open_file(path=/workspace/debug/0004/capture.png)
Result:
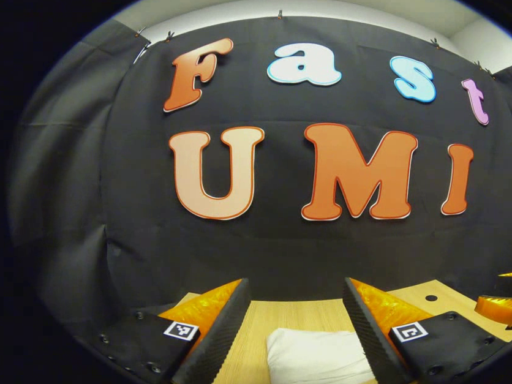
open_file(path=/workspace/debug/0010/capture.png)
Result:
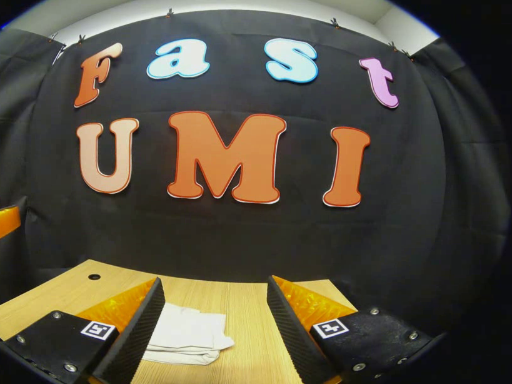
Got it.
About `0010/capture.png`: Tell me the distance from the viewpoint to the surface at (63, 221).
55.9 cm
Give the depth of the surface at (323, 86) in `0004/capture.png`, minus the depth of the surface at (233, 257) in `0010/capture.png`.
-24.4 cm
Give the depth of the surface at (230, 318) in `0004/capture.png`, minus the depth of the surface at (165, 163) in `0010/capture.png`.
-49.4 cm
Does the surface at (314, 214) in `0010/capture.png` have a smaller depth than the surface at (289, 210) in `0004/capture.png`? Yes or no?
No
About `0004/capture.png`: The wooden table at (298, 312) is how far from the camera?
52.9 cm
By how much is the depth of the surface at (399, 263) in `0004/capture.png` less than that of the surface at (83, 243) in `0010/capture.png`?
14.0 cm
